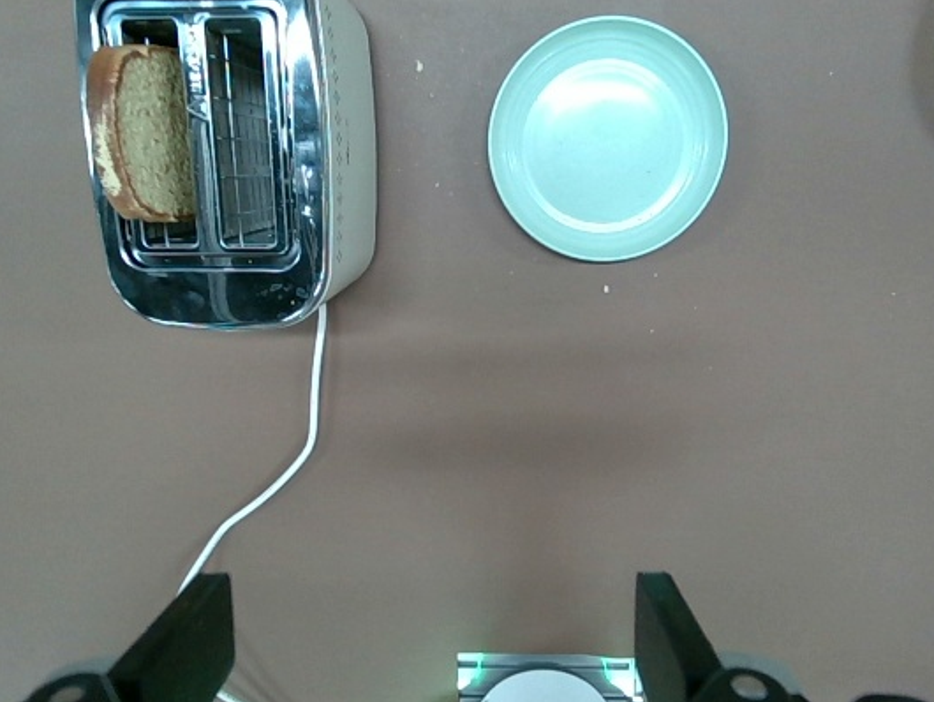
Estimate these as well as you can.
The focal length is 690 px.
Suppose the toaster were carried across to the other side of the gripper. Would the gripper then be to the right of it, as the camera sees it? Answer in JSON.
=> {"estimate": "no"}
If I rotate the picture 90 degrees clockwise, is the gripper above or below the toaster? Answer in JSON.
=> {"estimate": "below"}
